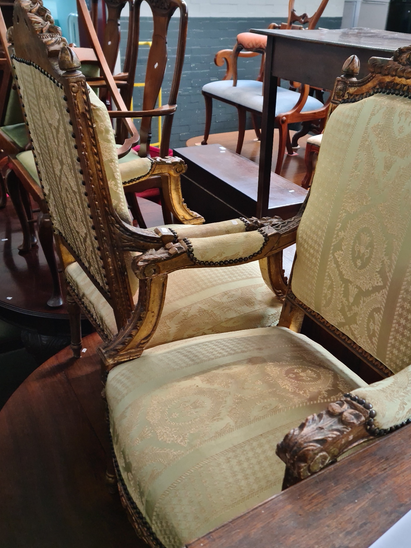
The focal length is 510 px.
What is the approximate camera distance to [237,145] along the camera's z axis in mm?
3203

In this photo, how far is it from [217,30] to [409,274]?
4.19 metres

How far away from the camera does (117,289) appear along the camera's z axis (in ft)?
3.57

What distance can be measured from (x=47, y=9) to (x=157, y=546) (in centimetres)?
105

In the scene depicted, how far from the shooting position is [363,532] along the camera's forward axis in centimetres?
48

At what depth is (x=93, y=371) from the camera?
149 cm

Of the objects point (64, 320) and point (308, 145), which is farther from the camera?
point (308, 145)

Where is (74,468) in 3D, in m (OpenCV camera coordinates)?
(-0.30, 0.45, 1.22)

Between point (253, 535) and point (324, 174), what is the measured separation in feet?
2.18

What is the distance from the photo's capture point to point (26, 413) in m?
1.37

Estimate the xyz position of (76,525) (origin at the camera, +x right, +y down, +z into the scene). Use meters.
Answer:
(-0.27, 0.52, 1.10)

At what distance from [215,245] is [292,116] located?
181cm

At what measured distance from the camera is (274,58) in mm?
1999

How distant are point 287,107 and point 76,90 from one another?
6.44 feet

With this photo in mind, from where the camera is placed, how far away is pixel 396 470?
541mm

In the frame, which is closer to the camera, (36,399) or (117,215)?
(117,215)

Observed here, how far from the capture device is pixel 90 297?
1284 mm

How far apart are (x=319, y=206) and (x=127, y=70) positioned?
1.95 meters

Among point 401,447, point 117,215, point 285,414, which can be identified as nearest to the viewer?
point 401,447

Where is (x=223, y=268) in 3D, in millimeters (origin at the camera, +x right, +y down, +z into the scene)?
(46, -15, 1283)

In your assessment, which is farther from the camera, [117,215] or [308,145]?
[308,145]

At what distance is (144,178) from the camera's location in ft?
5.51

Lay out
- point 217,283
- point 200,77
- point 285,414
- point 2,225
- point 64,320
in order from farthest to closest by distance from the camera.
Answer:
point 200,77
point 2,225
point 64,320
point 217,283
point 285,414
